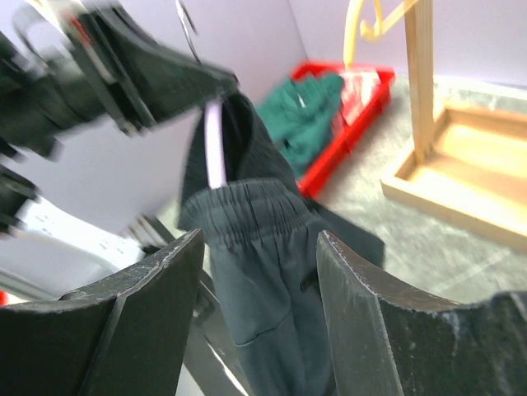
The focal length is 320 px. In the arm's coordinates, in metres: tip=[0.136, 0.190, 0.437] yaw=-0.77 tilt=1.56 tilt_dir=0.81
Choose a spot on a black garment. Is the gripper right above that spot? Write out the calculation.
Black garment: at (260, 230)
Spot straight below the gripper: (385, 384)
Offset right in the image: about -0.018 m
Offset up in the image: about 0.031 m
Image right, in the arm's axes = (cos(yaw), sin(yaw)) = (cos(-0.77), sin(-0.77)) = (0.718, -0.696)
Image up, in the arm's axes = (-sin(yaw), cos(yaw)) = (0.696, 0.718)
Move = offset right * image right + offset up * image up = -0.018 * (0.718, -0.696) + 0.031 * (0.696, 0.718) = (0.009, 0.035) m
New position = tip + move = (0.136, 0.190) + (0.009, 0.035) = (0.145, 0.225) m
Length of the move = sqrt(0.009^2 + 0.035^2) = 0.036 m
Lined up (within 0.02 m)? 0.036 >= 0.02, so no
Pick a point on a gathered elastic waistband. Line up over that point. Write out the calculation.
Gathered elastic waistband: at (240, 212)
Spot straight below the gripper: (385, 384)
Offset right in the image: about -0.025 m
Offset up in the image: about 0.039 m
Image right, in the arm's axes = (cos(yaw), sin(yaw)) = (cos(-0.77), sin(-0.77)) = (0.718, -0.696)
Image up, in the arm's axes = (-sin(yaw), cos(yaw)) = (0.696, 0.718)
Move = offset right * image right + offset up * image up = -0.025 * (0.718, -0.696) + 0.039 * (0.696, 0.718) = (0.009, 0.045) m
New position = tip + move = (0.136, 0.190) + (0.009, 0.045) = (0.145, 0.235) m
Length of the move = sqrt(0.009^2 + 0.045^2) = 0.046 m
Already lined up (within 0.02 m)? 0.046 >= 0.02, so no
